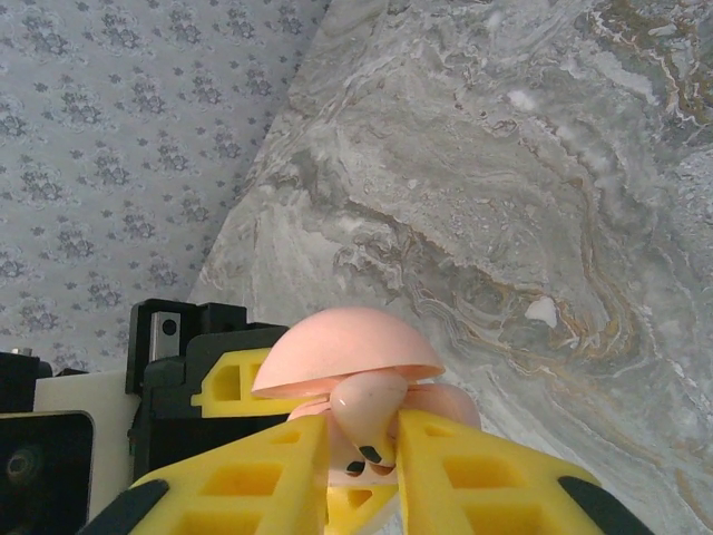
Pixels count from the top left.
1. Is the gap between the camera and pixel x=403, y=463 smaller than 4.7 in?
yes
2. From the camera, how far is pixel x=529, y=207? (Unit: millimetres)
310
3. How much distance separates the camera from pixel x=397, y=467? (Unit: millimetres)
99
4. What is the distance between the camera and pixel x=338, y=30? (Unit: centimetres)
63.7
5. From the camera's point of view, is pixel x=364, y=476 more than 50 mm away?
yes
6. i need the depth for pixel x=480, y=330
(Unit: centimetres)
30.3
